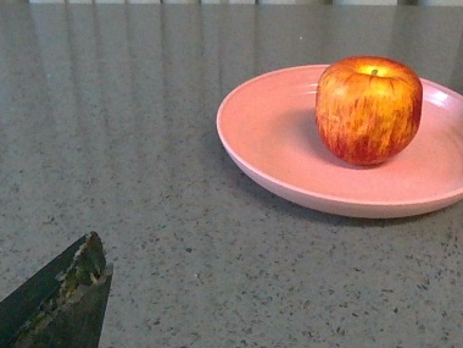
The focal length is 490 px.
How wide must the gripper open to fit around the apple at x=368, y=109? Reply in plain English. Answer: The true width of the apple at x=368, y=109 is 6.6 cm.
